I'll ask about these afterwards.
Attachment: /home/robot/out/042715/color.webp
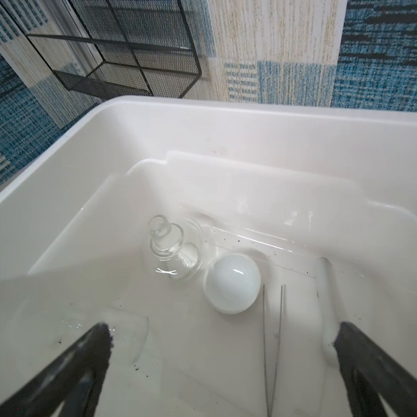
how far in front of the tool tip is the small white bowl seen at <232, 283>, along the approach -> 0.150 metres ahead.
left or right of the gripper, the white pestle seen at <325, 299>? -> Right, I think.
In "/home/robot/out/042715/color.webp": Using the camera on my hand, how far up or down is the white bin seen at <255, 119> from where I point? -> Nudge it 0.056 metres up.
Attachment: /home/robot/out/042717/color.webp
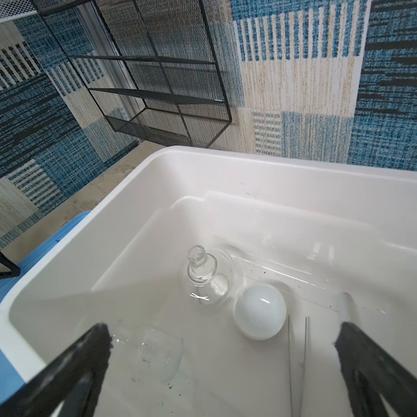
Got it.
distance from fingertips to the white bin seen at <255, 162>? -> That's about 0.204 metres.
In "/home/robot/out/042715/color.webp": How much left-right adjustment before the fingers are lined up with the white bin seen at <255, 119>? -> Approximately 0.031 metres right.
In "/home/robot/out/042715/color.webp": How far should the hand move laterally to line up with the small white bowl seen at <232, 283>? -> About 0.011 metres right, I think.
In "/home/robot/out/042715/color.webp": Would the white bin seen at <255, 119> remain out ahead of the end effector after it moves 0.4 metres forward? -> No.
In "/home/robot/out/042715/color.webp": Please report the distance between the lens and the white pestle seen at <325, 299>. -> That's 0.253 metres.
